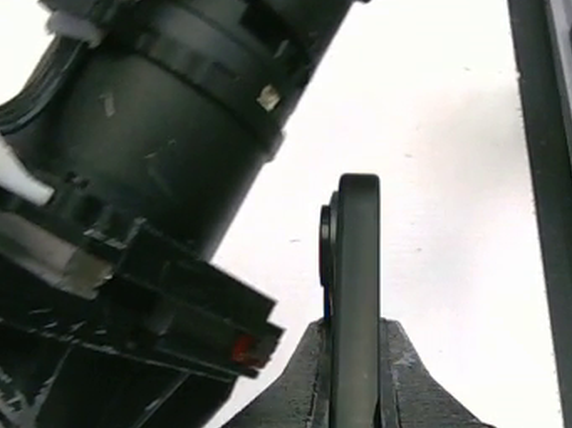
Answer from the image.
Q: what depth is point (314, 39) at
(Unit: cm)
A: 16 cm.
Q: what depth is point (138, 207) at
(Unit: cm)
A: 14 cm.
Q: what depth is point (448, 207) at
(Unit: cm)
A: 46 cm.
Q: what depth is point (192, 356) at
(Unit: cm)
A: 16 cm.
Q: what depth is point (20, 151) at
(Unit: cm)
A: 14 cm.
